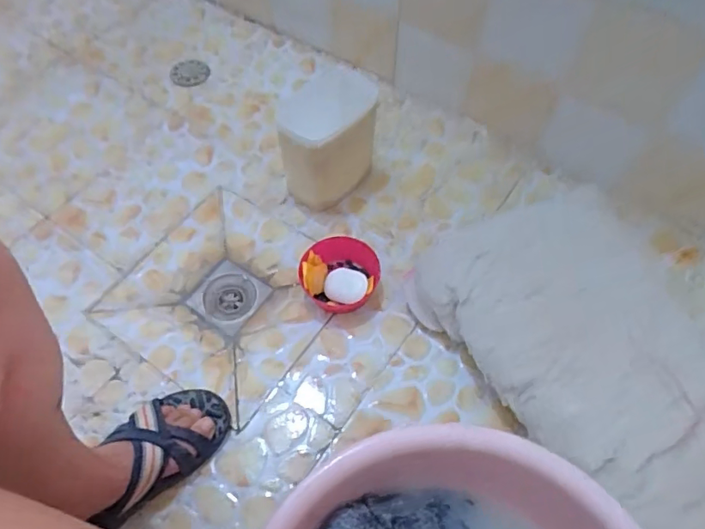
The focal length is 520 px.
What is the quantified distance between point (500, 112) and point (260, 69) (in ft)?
1.506

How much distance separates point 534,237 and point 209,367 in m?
0.483

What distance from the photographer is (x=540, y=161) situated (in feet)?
2.893

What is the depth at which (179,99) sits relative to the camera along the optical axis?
983 mm

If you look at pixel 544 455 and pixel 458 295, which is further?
pixel 458 295

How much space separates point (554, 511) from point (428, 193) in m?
0.502

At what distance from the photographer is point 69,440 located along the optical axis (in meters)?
0.500

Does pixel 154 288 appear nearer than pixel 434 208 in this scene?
Yes

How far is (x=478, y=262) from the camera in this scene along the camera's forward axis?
715 millimetres

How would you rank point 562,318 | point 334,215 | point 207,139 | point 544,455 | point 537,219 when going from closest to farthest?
point 544,455, point 562,318, point 537,219, point 334,215, point 207,139

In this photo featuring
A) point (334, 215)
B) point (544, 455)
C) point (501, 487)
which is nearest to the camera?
point (544, 455)

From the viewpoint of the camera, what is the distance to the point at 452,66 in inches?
35.64

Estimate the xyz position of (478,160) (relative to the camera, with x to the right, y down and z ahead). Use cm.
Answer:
(21.7, -18.0, 91.2)

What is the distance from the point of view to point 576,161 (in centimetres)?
85.2

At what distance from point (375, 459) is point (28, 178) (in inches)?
29.41

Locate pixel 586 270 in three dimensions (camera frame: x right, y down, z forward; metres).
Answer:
(0.313, 0.009, 0.709)

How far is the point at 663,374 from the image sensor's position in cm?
62.9

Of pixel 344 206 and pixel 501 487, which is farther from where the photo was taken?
pixel 344 206

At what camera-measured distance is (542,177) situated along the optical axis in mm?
869

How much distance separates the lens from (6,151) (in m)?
0.888

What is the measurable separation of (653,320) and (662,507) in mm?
232

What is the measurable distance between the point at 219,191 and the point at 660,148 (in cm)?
68.4

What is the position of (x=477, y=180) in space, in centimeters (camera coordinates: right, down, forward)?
(21.2, -14.2, 89.7)
